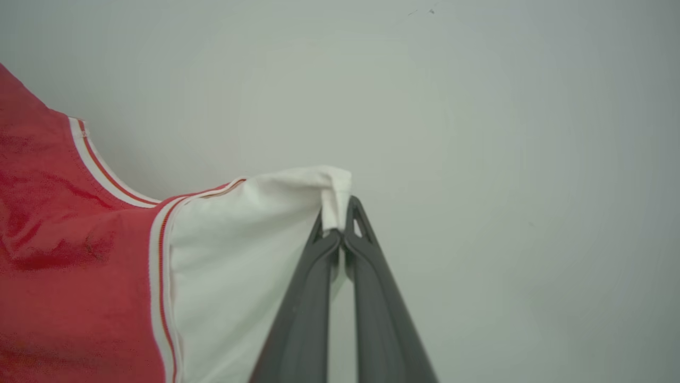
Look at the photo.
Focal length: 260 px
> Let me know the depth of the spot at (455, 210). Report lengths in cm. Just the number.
30.5
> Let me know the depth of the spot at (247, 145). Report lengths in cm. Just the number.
31.2
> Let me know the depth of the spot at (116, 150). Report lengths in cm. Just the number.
31.4
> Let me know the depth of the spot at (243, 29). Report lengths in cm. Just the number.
27.4
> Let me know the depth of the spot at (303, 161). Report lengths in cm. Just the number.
31.5
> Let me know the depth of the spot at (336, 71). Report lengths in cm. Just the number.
28.0
